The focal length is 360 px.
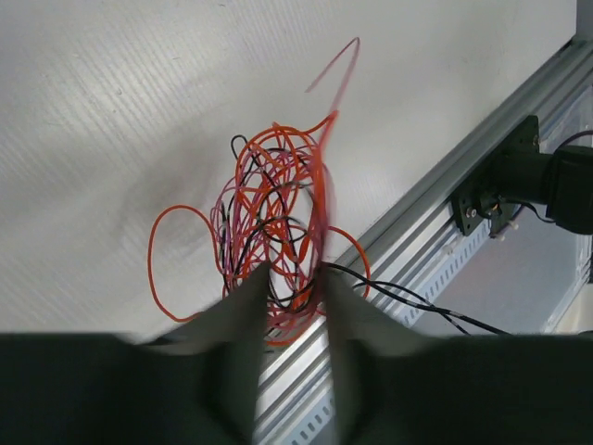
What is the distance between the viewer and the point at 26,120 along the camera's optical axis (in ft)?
0.628

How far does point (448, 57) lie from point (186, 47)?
0.278m

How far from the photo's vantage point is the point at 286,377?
1.157 feet

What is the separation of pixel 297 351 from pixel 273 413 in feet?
0.221

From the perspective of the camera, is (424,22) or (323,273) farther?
(424,22)

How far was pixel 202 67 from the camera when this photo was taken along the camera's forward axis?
23.3cm

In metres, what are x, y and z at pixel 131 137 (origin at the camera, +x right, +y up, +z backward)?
(-0.094, 0.057, -0.221)

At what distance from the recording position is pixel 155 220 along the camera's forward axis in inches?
9.52

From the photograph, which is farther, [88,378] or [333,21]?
[333,21]

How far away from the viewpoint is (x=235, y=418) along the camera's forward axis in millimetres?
71

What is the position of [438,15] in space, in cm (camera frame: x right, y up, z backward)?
(15.0, 20.9, -34.2)

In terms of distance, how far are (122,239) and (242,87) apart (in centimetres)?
13.0

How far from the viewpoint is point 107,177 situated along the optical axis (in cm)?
21.9

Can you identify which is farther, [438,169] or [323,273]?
[438,169]

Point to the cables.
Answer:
[278,227]

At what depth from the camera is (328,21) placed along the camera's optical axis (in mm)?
276

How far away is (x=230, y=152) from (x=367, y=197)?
5.98 inches

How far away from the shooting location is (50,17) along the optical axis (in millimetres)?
186
